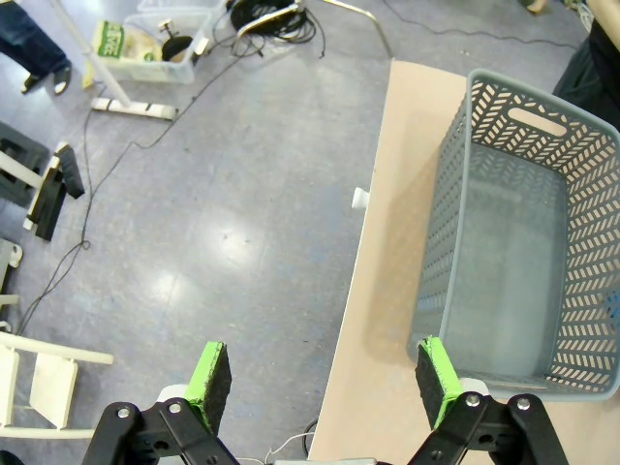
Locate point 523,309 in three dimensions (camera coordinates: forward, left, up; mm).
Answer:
(361, -252, -91)

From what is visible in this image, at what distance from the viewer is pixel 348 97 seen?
142.4cm

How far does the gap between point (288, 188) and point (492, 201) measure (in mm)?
992

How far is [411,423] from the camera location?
341mm

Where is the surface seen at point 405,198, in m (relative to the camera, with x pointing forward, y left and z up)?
(0.402, -0.109, 0.041)

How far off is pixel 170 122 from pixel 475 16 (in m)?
1.735

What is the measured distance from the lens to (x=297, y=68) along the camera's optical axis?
4.842ft

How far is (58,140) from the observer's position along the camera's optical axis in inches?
56.91

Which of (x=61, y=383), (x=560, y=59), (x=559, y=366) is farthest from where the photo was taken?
(x=560, y=59)

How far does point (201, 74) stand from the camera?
4.896 ft

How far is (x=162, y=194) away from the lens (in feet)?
4.397

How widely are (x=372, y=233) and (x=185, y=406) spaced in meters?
0.326

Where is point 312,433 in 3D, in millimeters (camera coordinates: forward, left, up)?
(1094, 1, -701)

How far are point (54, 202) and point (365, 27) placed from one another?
171.2 cm

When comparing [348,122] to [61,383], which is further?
[348,122]

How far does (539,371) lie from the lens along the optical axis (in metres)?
0.344

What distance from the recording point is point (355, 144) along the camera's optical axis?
4.473 ft

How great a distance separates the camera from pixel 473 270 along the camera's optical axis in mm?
374

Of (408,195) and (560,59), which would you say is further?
(560,59)

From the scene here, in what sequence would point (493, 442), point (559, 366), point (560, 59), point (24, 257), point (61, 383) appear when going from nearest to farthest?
point (493, 442) → point (559, 366) → point (61, 383) → point (24, 257) → point (560, 59)

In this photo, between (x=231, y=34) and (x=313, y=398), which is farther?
(x=231, y=34)

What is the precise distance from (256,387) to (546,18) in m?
2.644

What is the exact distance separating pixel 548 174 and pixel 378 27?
1.231m
